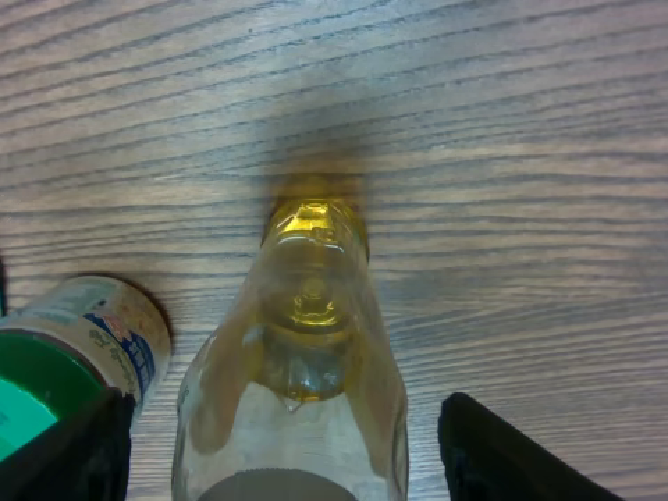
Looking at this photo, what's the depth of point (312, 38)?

The depth is 6.9 in.

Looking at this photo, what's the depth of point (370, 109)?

The depth is 7.2 in.

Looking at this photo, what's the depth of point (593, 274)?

The depth is 8.0 in.

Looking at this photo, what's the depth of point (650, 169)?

The depth is 7.5 in.

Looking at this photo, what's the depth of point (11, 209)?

The depth is 7.6 in.

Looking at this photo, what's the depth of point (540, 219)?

The depth is 7.7 in.

